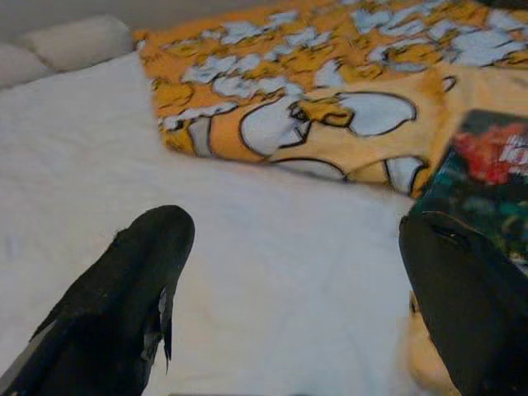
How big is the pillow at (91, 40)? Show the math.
Actual size ≈ 25.4 cm
Opposite edges: (37, 54), (128, 32)
Apparent size = √((128 - 37)² + (54 - 32)²) = 94 px
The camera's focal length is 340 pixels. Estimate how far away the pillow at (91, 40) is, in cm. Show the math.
Distance = focal length · actual size / apparent size = 340 · 25.4 / 94 = 91.9 cm
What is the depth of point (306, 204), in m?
0.407
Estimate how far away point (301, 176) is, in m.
0.446
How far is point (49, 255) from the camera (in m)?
0.407
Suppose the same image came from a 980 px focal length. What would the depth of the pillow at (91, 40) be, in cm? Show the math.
Distance = focal length · actual size / apparent size = 980 · 25.4 / 94 = 264.8 cm
